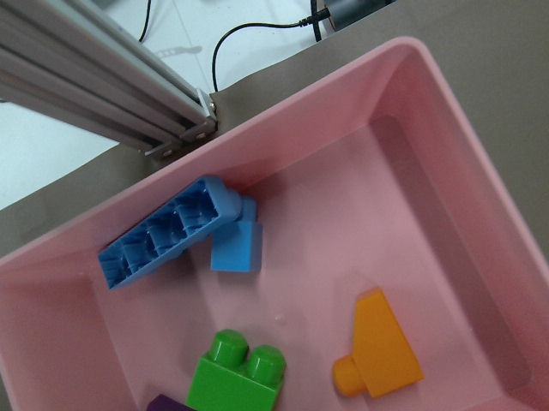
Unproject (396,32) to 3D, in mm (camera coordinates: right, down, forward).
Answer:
(96, -137, 316)

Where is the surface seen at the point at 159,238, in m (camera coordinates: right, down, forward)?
(-0.086, 0.026, 0.295)

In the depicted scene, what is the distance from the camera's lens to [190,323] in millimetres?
336

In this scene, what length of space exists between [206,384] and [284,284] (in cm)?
9.5

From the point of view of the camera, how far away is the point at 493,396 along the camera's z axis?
0.919 feet

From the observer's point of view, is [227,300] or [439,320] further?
[227,300]

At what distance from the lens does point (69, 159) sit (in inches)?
19.89

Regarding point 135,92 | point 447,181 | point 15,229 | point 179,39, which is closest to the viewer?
point 135,92

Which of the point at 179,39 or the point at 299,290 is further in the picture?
the point at 179,39

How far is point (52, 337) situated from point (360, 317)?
0.231m

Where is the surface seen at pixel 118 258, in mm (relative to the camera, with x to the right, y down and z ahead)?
(-128, 44, 325)

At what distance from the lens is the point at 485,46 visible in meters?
0.300

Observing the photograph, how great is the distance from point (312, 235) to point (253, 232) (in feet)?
0.159

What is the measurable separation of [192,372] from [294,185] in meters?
0.180

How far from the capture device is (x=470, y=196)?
0.793ft

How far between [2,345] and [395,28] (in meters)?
0.368

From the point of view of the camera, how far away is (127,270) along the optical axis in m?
0.320

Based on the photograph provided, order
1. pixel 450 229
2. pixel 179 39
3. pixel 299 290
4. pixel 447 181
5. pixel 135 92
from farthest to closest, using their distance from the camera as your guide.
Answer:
pixel 179 39 → pixel 299 290 → pixel 450 229 → pixel 447 181 → pixel 135 92

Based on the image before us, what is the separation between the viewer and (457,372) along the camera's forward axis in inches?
11.27

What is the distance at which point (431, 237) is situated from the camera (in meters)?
0.297

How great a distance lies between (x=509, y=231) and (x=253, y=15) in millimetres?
375

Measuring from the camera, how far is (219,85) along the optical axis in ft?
1.519

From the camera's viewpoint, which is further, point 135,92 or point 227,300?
point 227,300
